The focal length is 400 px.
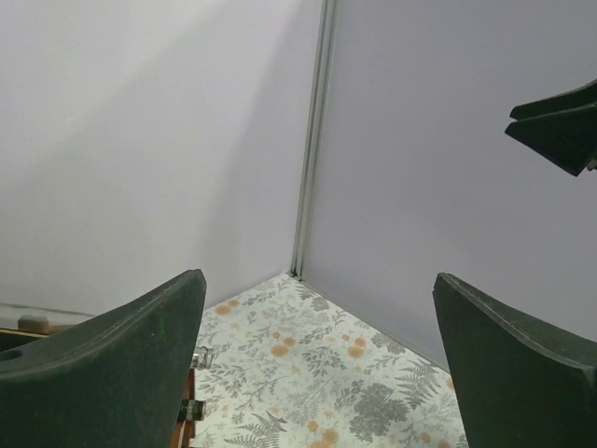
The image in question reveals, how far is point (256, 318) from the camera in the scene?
1034mm

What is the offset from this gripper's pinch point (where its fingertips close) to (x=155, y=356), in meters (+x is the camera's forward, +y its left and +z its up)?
(-0.043, 0.045, -0.014)

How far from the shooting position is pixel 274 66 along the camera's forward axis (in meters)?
0.927

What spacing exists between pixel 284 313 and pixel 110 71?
677 millimetres

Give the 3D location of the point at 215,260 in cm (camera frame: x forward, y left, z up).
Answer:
(102.5, 20.5, -9.3)

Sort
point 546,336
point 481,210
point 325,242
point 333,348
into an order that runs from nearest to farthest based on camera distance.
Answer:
point 546,336
point 481,210
point 333,348
point 325,242

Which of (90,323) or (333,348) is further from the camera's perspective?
(333,348)

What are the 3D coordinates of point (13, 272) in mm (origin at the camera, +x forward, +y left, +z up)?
(688, 468, -80)

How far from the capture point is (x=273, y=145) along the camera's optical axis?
102.4 centimetres

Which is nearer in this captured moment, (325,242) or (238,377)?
(238,377)

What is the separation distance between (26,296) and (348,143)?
29.82 inches

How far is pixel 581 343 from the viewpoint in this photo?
7.9 cm

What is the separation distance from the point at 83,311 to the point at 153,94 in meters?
0.439

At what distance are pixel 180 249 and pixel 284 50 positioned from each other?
514 millimetres

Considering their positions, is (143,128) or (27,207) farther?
(143,128)

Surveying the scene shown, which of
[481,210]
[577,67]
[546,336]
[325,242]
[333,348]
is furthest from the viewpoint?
[325,242]

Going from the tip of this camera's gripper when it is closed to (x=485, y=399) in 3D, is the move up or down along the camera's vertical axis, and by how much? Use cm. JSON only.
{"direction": "down", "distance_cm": 2.5}

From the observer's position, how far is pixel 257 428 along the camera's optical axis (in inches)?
29.57

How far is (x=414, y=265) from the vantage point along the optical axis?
99.6cm

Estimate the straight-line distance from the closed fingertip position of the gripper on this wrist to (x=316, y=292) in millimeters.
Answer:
1038

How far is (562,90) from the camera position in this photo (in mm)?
691

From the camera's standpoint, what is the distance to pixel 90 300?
811 millimetres

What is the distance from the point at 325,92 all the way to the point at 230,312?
0.621 metres

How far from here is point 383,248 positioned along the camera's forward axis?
1050 millimetres

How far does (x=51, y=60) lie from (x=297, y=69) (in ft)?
1.742

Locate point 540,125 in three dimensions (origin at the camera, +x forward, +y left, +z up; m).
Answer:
(0.372, -0.235, 0.096)

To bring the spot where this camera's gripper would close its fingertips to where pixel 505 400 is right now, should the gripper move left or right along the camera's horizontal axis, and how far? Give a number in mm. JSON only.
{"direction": "right", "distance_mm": 39}
